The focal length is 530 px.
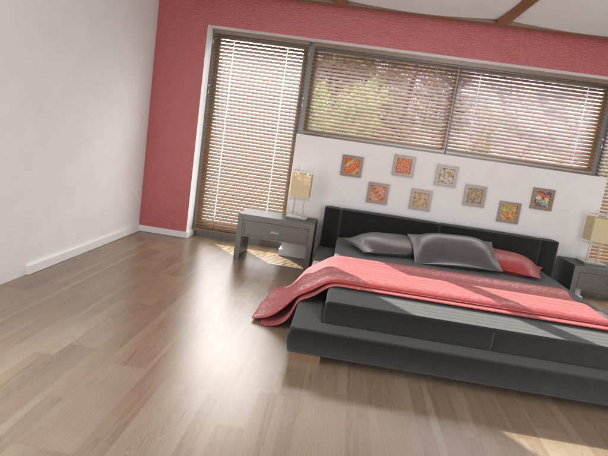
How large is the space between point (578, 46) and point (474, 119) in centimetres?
107

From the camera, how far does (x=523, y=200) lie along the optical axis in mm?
4936

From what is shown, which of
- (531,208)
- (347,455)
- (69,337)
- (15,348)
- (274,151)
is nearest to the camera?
(347,455)

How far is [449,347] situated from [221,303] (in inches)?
60.0

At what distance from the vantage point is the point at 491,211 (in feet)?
16.3

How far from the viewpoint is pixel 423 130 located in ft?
17.0

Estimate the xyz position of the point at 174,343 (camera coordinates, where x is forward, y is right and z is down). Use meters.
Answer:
(2.81, -0.69, 0.62)

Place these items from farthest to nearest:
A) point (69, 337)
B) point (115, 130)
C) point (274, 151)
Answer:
point (274, 151) > point (115, 130) > point (69, 337)

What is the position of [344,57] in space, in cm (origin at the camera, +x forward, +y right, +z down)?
(515, 40, -166)

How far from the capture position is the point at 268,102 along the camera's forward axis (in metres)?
5.28

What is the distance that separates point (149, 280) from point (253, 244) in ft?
5.94

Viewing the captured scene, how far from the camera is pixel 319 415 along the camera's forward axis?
2285mm

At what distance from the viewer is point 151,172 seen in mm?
5327

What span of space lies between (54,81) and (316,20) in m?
2.47

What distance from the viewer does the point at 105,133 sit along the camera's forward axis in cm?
440

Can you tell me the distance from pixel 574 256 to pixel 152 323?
394 centimetres

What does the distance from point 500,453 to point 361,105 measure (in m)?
3.77

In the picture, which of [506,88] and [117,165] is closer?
[117,165]

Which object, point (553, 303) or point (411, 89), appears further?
point (411, 89)

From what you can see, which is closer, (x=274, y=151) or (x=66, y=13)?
(x=66, y=13)

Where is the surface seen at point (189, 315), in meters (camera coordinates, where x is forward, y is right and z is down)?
(3.24, -0.70, 0.54)

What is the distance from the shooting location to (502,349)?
283 centimetres

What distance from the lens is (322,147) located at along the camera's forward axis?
198 inches
